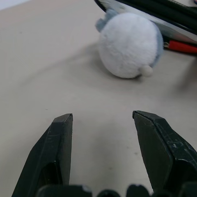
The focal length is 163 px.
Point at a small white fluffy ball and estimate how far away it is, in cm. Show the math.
Position in the image: (130, 44)
Edges: (130, 12), (130, 78)
Size in the image = 78 - 12 = 66 px
Actual size: about 7.2 cm
Distance from the camera = focal length * actual size / size in the image = 163 * 7.2 / 66 = 17.8 cm
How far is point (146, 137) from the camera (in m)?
0.084
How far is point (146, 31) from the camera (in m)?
0.168
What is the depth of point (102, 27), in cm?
20.0
